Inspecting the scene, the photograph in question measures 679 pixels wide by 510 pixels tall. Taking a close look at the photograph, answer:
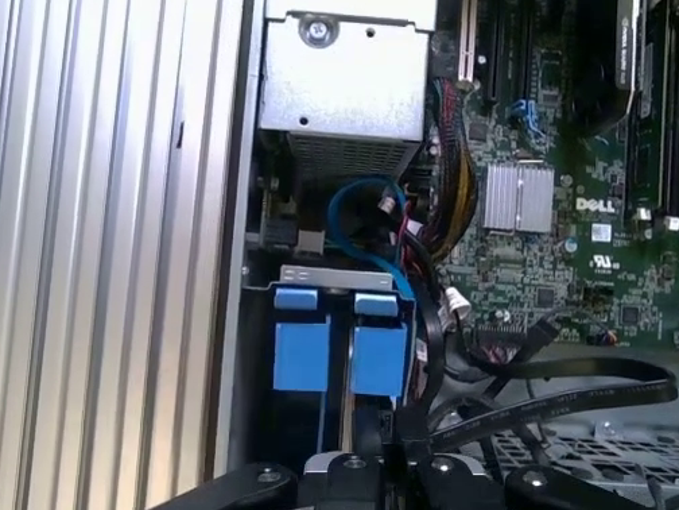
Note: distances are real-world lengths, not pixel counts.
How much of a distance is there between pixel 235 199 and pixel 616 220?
0.268 meters

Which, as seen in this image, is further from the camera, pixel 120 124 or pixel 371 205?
pixel 120 124

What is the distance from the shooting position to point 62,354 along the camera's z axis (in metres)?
0.353

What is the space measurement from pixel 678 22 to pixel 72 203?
0.417m

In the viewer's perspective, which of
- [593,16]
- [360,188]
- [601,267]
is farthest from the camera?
[601,267]

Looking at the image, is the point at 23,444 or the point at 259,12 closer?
the point at 259,12

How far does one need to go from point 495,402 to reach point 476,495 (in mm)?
253

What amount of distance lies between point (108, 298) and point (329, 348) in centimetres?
21.3

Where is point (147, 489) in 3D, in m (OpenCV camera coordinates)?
(-0.128, 0.156, 0.352)

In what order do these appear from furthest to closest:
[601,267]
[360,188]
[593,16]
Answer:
[601,267]
[593,16]
[360,188]

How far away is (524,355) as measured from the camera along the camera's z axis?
1.072ft

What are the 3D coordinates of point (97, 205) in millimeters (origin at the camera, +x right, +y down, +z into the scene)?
(-164, -33, 362)

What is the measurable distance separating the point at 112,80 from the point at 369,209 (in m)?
0.213

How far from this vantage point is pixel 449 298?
0.275 m

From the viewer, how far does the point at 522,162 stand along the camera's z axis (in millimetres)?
346

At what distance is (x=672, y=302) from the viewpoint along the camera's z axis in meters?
0.347

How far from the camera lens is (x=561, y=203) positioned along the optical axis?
1.140 feet

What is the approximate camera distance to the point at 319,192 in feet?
0.928

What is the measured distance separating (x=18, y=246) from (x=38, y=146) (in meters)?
0.069

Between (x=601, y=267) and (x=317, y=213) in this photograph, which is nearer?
(x=317, y=213)

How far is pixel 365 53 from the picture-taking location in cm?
20.3

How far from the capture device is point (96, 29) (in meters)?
0.370

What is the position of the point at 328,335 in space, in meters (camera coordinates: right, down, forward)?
(-0.004, 0.031, 0.206)
